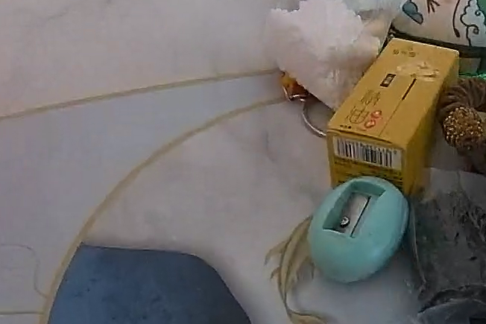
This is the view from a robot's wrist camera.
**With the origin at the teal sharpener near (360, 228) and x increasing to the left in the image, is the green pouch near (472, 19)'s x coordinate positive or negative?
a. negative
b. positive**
a

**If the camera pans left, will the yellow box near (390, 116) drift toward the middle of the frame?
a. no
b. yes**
a

